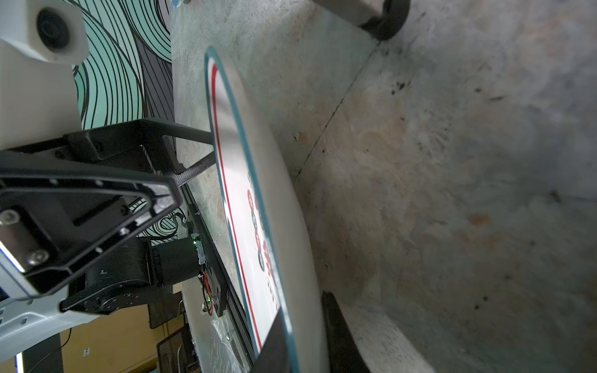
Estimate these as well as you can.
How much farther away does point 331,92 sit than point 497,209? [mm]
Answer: 43 millimetres
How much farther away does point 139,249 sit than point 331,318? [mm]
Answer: 225 millimetres
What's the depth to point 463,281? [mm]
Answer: 71 millimetres
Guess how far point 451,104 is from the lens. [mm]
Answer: 67 millimetres
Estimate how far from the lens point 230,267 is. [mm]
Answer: 272 millimetres
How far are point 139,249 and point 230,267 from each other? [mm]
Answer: 145 millimetres
